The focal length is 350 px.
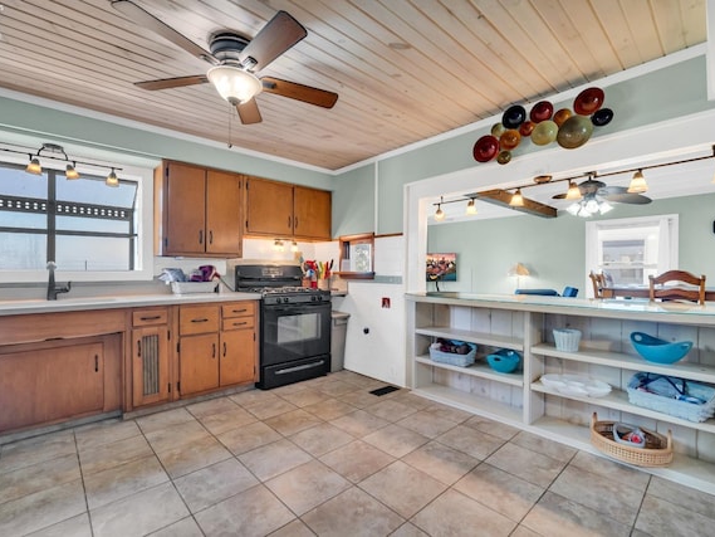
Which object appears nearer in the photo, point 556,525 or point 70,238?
point 556,525

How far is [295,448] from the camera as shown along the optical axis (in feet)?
7.73

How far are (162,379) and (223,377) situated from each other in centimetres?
52

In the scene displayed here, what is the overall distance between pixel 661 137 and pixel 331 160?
2.98m

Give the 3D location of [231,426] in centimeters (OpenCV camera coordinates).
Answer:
(-98, 123, 268)

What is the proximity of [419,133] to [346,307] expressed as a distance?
2.15m

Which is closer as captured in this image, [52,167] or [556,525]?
[556,525]

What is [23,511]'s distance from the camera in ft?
5.66

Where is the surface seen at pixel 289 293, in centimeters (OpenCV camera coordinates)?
(-72, 27, 367)

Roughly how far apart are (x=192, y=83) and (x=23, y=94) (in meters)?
1.70

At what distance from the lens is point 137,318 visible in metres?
2.84

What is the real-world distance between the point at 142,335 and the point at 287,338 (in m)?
1.32

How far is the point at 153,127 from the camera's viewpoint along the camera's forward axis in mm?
3178

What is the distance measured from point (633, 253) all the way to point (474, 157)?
4084 mm

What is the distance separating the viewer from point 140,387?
2.84 m

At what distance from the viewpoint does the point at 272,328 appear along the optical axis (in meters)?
3.54

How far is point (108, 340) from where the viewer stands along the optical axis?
278cm

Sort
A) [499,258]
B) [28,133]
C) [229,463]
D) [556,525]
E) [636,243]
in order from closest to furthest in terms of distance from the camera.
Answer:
[556,525] < [229,463] < [28,133] < [636,243] < [499,258]

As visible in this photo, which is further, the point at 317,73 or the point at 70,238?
the point at 70,238

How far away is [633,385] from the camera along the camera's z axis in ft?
7.41

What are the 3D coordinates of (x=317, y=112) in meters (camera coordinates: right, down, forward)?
(-0.33, -1.28, 2.85)

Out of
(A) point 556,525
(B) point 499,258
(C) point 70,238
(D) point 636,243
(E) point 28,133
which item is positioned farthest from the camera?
(B) point 499,258

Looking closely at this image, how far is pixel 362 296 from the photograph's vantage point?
4070mm
